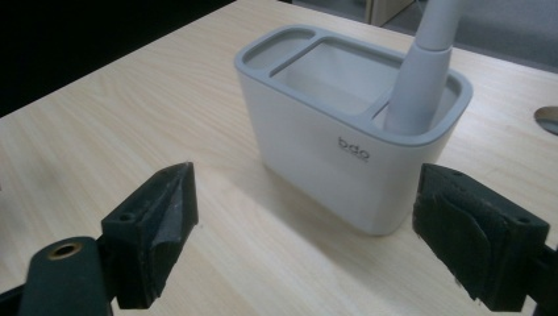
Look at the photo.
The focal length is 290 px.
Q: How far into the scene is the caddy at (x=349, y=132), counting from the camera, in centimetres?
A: 15.6
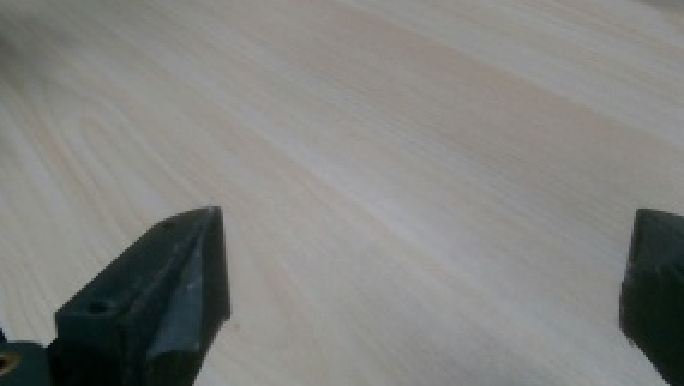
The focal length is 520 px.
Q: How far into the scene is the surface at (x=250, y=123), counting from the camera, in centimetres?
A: 21.6
